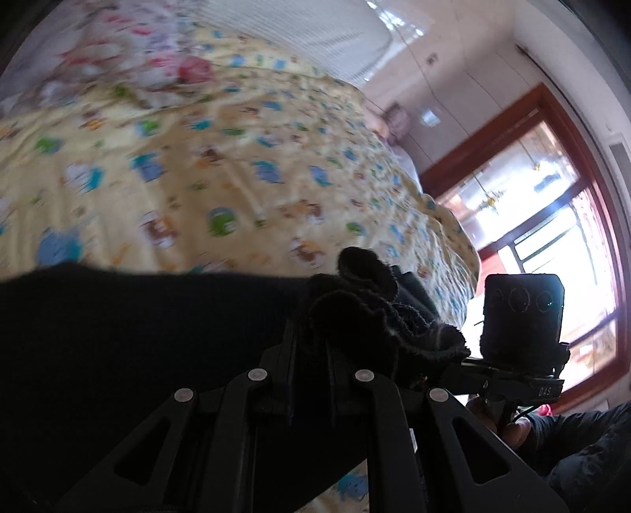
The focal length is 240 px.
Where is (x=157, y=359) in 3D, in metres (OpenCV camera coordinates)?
(-0.070, 0.042, 0.088)

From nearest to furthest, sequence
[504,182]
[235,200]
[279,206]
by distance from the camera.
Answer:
[235,200] < [279,206] < [504,182]

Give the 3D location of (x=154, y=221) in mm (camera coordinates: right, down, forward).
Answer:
(-111, -31, 143)

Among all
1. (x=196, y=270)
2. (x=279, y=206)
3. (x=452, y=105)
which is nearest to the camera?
(x=196, y=270)

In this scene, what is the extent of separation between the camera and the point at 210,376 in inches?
3.99

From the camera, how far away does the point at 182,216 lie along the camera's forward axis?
161 millimetres

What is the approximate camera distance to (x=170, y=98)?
0.617ft

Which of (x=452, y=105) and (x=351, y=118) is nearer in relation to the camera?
(x=351, y=118)

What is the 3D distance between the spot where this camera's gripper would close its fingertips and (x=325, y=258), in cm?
8.5

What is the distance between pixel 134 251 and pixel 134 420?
101 millimetres

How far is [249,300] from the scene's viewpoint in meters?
0.130

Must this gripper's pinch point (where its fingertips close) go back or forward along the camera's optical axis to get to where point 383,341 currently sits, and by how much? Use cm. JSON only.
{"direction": "back", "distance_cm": 4.7}

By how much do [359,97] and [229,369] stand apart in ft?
2.535

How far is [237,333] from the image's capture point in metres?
0.119

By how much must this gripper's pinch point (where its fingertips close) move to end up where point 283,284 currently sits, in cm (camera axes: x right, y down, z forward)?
(-1.7, -2.3, 1.7)

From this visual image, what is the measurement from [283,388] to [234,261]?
113 mm

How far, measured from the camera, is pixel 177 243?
15.1 cm

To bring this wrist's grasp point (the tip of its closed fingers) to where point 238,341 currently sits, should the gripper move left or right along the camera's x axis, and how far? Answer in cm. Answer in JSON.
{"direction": "left", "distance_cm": 3.8}

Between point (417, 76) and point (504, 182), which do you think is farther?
point (504, 182)

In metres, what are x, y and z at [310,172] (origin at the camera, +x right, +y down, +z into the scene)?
(-0.001, -0.106, 0.266)

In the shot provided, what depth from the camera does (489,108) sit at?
1180 mm

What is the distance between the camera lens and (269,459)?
9.7 cm

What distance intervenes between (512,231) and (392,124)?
4.286 feet

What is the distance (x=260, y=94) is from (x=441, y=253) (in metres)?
0.419

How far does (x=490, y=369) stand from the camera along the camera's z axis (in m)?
0.101

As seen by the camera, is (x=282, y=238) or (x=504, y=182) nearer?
(x=282, y=238)

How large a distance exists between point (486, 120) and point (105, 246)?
2.149 meters
